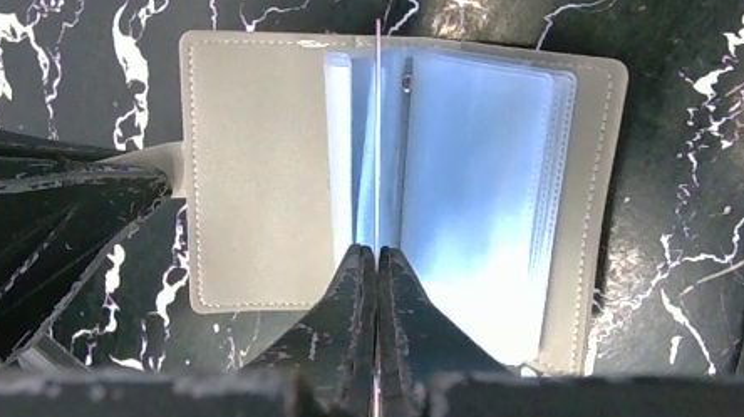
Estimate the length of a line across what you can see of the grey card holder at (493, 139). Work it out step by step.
Physical size ≈ 15.1 cm
Edge pixels: (182, 166), (601, 219)
Size in the image = √((601 − 182)² + (219 − 166)²) = 422 px
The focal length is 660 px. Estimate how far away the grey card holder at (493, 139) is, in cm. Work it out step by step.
Depth = focal length × physical size / size in the image = 660 × 15.1 / 422 = 23.6 cm
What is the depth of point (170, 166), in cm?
24.2
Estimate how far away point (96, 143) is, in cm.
31.2
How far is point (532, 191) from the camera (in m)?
0.224
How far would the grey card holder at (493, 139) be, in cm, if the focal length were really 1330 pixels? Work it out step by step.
Depth = focal length × physical size / size in the image = 1330 × 15.1 / 422 = 47.6 cm
